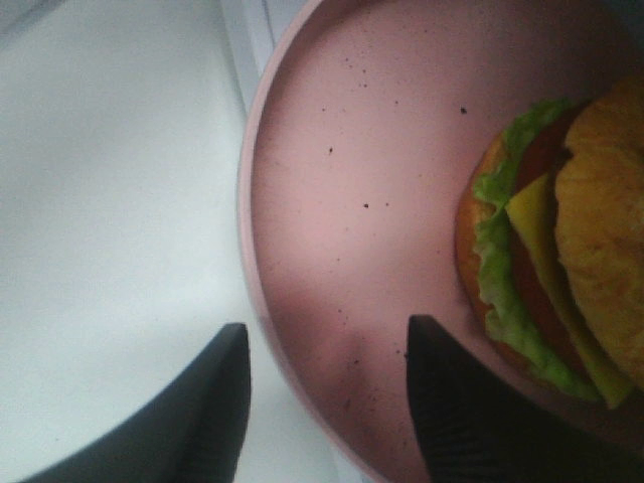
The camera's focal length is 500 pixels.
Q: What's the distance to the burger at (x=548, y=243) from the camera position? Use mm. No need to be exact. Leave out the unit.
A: 170
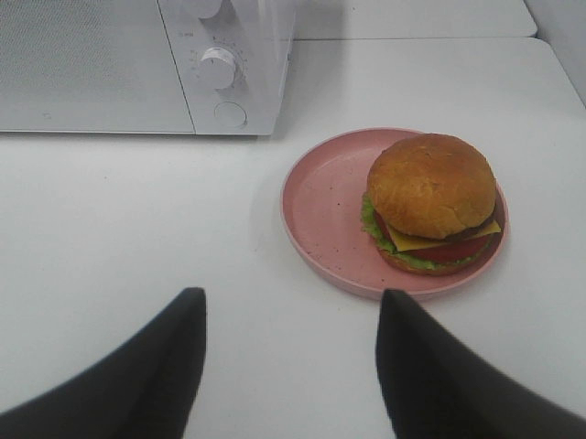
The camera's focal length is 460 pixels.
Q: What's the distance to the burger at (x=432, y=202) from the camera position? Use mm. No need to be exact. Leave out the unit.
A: 338
